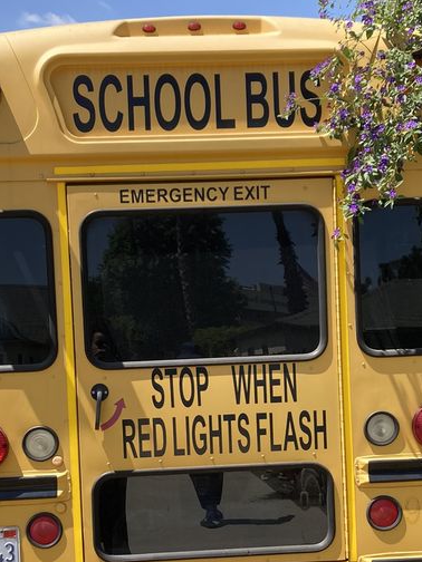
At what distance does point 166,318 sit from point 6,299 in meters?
0.63

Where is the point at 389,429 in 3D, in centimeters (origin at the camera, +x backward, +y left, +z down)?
(-348, -70, 59)

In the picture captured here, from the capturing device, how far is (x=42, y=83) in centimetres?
351

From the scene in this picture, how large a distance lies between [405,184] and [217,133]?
30.3 inches

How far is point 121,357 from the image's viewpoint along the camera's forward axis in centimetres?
345

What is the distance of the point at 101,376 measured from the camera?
3415mm

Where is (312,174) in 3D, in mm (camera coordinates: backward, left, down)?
(-3582, -399, -417)

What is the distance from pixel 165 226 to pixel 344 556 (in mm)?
1493

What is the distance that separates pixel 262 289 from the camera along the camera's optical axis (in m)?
3.55

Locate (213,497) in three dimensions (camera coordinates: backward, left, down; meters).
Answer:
(-3.44, -0.01, 0.86)

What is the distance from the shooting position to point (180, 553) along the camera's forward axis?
3.42 metres

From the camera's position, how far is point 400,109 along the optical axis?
3404 millimetres

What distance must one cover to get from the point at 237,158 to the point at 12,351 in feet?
3.81

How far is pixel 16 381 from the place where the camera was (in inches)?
133

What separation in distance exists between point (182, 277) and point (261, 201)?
17.1 inches

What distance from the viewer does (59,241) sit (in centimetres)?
345

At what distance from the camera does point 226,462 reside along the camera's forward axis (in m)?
3.44

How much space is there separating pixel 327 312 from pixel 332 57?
39.3 inches
